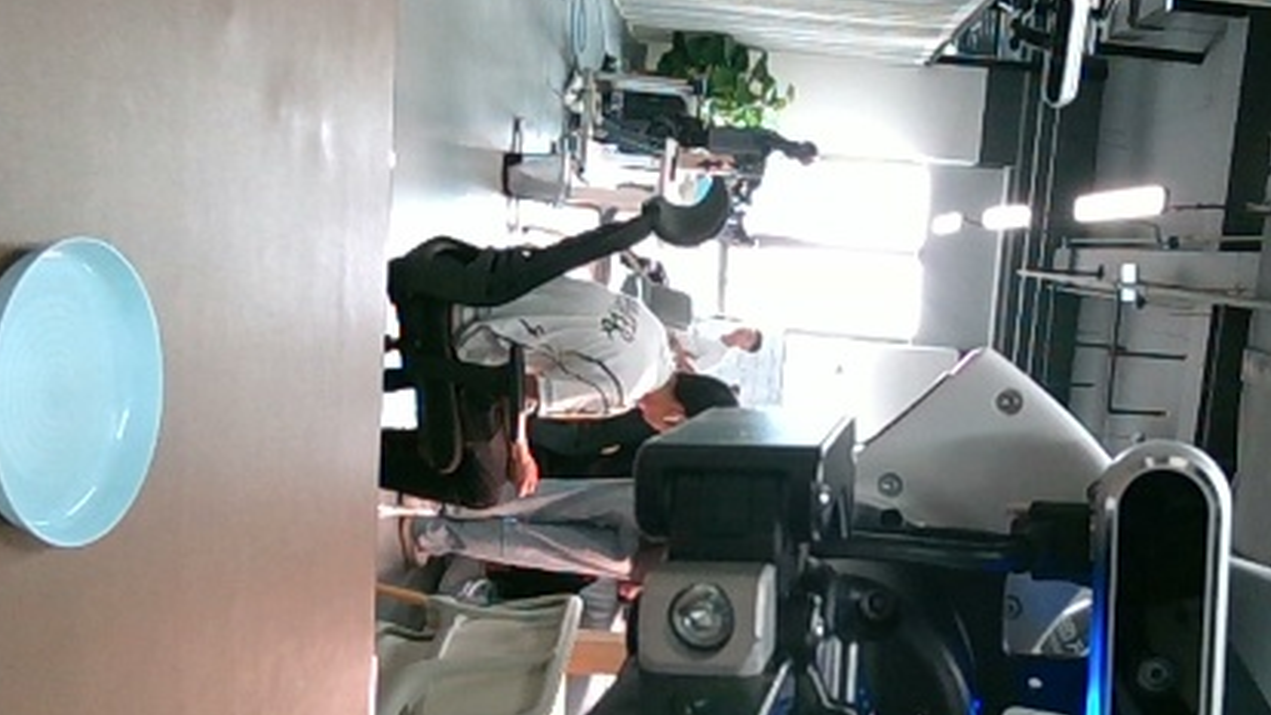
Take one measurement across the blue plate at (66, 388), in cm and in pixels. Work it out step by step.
Real span ≈ 18.1 cm
Edge pixels: (62, 240), (62, 547)
Span in pixels = 547 - 240 = 307 px
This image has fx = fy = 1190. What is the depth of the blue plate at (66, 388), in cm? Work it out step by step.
Distance = focal length × real span / span in pixels = 1190 × 18.1 / 307 = 70.2 cm
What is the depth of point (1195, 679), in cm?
23.6
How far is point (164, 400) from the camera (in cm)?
86.0
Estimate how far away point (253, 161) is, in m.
0.986
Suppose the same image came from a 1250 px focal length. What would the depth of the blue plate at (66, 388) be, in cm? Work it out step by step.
Distance = focal length × real span / span in pixels = 1250 × 18.1 / 307 = 73.7 cm
